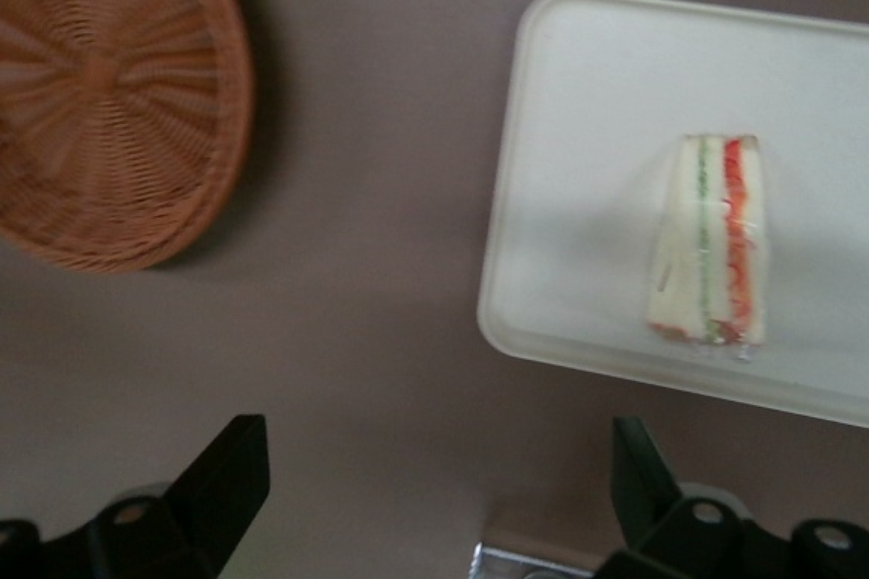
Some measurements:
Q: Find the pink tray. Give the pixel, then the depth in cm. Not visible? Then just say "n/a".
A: n/a
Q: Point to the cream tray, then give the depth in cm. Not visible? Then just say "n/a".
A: (x=847, y=91), 37.2 cm
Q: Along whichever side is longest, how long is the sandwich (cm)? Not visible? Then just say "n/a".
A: approximately 14.8 cm
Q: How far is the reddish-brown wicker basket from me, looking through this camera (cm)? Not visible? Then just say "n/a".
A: approximately 44.2 cm
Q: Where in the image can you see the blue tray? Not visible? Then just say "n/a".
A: n/a
